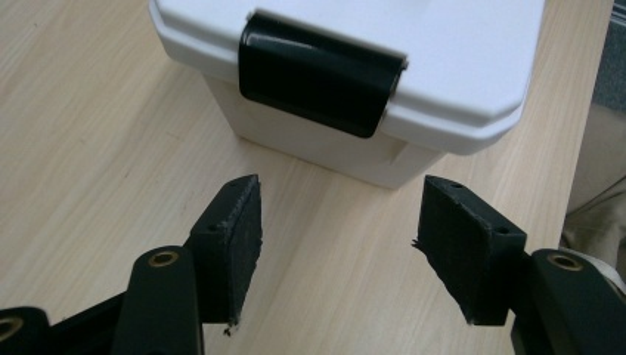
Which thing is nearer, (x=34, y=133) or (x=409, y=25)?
(x=409, y=25)

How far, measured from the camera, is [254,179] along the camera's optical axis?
9.7cm

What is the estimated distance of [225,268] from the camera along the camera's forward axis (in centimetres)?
7.1

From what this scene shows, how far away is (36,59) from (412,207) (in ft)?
1.233

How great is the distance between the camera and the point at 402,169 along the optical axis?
21.1 centimetres

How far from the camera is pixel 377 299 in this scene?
0.790 feet

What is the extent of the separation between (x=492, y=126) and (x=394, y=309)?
160 millimetres

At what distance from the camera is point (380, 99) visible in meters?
0.130

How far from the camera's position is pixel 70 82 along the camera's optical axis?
0.296 m

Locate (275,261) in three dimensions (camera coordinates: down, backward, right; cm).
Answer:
(6.5, -24.8, -2.8)

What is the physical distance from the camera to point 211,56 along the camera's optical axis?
0.145 m

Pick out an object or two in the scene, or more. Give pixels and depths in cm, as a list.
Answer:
- snap-on lid [412, 52]: 13.3 cm
- light wooden desk [89, 133]: 27.9 cm

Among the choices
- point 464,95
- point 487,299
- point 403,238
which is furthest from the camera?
point 403,238

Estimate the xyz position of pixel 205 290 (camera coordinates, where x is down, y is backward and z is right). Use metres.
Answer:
(0.026, -0.072, -0.024)

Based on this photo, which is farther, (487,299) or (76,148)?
(76,148)

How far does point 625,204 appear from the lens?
355 millimetres

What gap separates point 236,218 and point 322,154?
0.543ft

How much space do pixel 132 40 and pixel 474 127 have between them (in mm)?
322
